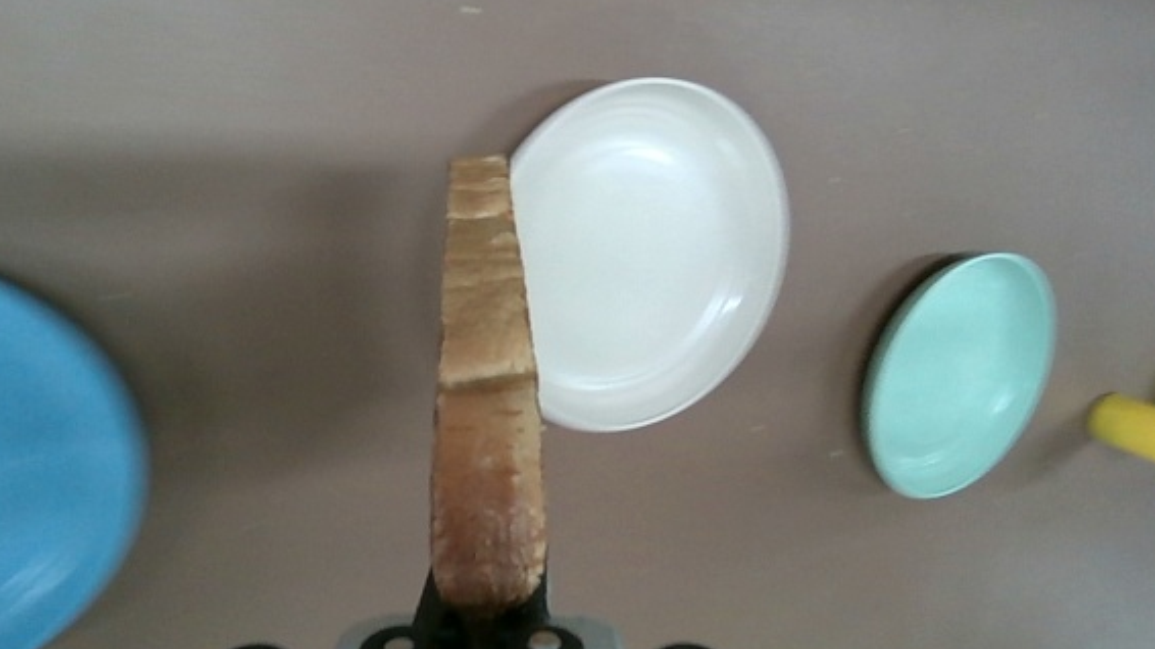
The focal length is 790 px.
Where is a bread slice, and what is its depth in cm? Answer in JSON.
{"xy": [488, 505], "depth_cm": 12.5}
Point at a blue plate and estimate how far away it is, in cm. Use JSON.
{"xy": [13, 460], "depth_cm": 33.7}
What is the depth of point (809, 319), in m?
0.545
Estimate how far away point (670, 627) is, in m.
0.564
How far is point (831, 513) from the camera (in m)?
0.614
